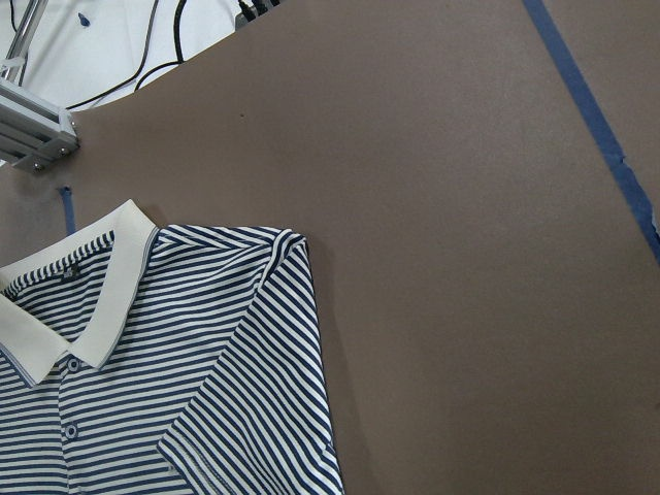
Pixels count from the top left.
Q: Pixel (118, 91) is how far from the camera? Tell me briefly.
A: The depth of pixel (118, 91) is 59.3 centimeters.
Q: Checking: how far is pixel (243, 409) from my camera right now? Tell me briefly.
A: Pixel (243, 409) is at a depth of 31.4 centimeters.
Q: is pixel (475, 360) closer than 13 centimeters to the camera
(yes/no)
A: no
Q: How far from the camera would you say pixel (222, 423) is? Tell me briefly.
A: Pixel (222, 423) sits 31.8 centimeters from the camera.
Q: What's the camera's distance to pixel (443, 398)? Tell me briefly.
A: The z-distance from the camera to pixel (443, 398) is 27.3 centimeters.
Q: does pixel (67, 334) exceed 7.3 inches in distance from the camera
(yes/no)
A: yes
